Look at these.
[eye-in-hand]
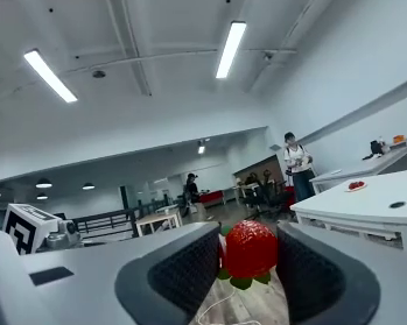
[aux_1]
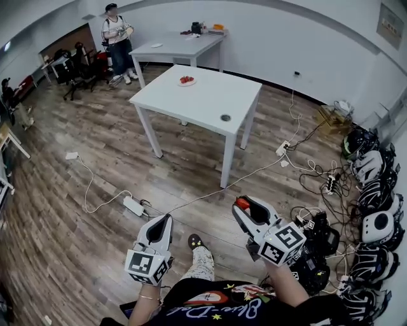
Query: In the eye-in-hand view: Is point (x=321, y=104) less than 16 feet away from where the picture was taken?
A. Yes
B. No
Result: A. Yes
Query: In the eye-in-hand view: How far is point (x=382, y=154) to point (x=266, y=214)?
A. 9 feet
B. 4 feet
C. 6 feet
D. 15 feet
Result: A. 9 feet
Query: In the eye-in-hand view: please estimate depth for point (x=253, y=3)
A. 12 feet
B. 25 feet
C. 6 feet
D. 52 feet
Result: C. 6 feet
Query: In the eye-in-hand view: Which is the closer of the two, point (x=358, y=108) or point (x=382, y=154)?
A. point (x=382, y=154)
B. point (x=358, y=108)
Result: A. point (x=382, y=154)
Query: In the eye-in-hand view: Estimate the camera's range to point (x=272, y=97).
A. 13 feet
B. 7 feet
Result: A. 13 feet
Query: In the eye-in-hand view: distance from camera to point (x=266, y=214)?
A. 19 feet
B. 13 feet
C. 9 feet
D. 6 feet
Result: B. 13 feet
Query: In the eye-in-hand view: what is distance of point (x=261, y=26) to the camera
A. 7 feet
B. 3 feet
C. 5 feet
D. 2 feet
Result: A. 7 feet
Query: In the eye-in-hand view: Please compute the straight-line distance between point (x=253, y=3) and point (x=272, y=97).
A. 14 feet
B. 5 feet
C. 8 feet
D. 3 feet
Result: C. 8 feet
